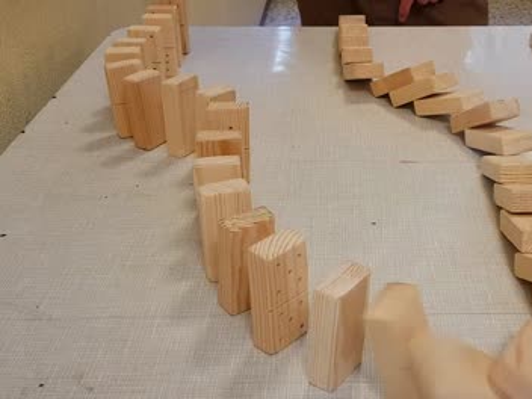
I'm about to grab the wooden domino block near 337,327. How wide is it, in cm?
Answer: 6.4
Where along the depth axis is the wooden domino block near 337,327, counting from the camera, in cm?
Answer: 127.1
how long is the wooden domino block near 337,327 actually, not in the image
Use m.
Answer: 0.155
